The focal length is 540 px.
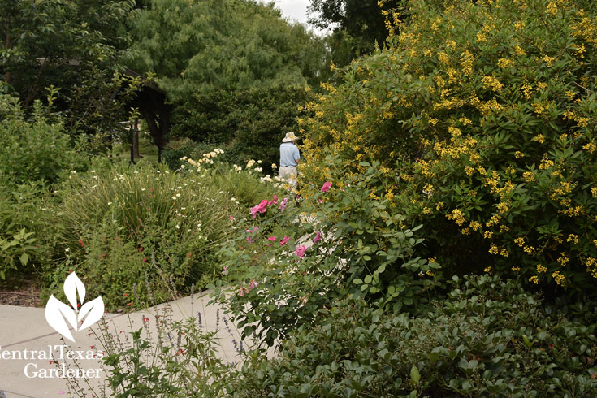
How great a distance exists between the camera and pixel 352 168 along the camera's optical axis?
415 centimetres

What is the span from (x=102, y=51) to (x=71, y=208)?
255 inches

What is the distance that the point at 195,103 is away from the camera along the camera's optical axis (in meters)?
18.8

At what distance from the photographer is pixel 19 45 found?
10420 millimetres

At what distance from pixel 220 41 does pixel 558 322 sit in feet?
64.1

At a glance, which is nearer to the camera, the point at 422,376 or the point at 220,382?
the point at 422,376

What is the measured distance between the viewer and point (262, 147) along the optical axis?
17.9 m

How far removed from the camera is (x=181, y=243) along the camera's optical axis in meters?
5.80

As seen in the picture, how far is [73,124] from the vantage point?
10.7m

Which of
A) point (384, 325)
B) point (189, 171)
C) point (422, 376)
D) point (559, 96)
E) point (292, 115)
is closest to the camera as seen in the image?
point (422, 376)

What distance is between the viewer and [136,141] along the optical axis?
27149mm

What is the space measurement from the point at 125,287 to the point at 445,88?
361 centimetres

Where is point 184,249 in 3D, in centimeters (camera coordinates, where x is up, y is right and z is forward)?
(-53, -118, 562)

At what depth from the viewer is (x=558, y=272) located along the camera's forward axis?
9.42 feet

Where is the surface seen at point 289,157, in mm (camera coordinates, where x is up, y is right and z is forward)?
(849, -185, 11220)

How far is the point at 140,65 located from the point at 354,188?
18.5 meters

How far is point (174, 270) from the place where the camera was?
560 centimetres

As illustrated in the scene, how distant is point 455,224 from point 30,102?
11.2 m

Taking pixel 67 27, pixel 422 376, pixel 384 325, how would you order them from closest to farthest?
pixel 422 376
pixel 384 325
pixel 67 27

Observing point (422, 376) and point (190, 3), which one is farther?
point (190, 3)

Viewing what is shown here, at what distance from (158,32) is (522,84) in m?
19.8

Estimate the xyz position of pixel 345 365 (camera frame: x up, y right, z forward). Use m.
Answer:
(-0.66, 0.19, 2.14)

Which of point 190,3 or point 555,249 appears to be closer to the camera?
point 555,249
